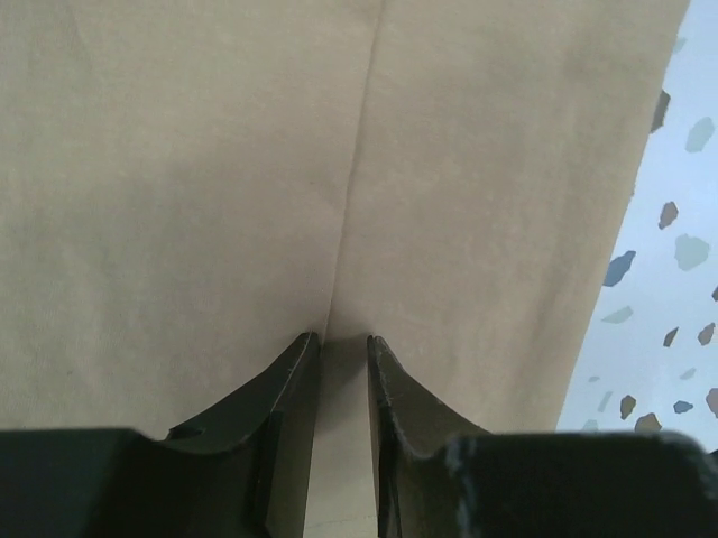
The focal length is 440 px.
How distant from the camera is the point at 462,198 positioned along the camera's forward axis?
151mm

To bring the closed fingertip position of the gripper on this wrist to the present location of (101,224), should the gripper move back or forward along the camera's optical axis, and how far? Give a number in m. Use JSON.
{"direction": "back", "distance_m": 0.022}

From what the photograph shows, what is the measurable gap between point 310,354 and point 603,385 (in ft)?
0.452

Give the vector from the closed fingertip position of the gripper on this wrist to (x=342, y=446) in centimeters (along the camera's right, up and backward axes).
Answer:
(-0.1, -4.2, -1.9)

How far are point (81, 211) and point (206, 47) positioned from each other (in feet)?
0.192

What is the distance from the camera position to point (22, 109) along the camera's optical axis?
0.114 meters

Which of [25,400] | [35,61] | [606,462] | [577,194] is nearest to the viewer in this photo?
[606,462]

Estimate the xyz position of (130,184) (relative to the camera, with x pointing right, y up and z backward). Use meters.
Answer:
(-0.068, 0.026, -0.125)

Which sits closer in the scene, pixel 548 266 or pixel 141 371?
pixel 141 371

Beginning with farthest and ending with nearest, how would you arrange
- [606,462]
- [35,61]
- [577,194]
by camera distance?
[577,194] → [35,61] → [606,462]

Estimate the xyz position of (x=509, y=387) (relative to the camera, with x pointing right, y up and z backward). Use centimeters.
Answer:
(5.9, -4.7, -17.8)

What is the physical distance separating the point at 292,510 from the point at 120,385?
2.89 inches

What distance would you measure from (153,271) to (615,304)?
0.176 meters

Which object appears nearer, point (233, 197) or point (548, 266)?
point (233, 197)

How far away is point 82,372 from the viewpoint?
5.33 inches

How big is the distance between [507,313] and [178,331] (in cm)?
11.8

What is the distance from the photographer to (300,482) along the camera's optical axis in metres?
0.118

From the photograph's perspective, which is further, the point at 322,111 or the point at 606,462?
the point at 322,111

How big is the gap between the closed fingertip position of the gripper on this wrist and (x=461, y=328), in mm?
48

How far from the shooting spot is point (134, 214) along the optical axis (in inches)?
5.03

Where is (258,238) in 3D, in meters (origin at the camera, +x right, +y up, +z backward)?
(-0.034, 0.011, -0.138)

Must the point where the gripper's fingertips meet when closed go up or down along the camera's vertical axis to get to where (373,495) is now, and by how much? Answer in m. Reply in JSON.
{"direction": "down", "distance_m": 0.067}

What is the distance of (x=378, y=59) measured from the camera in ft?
0.435

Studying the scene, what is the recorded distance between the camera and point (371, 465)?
0.172m

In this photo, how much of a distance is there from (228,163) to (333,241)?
0.040m

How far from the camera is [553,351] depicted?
180 mm

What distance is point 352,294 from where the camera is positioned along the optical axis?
0.496 ft
